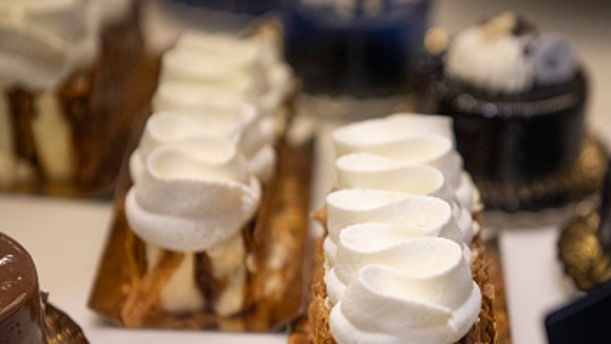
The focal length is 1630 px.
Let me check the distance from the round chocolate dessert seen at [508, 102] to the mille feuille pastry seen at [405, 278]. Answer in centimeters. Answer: 15.3 cm
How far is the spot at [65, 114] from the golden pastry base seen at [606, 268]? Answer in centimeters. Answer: 20.0 cm
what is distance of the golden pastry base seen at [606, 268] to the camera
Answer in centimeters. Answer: 56.2 cm
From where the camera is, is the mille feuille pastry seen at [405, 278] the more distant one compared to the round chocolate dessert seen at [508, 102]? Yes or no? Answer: no
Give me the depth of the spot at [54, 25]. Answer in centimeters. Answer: 58.0 cm
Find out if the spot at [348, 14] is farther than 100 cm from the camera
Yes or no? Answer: no
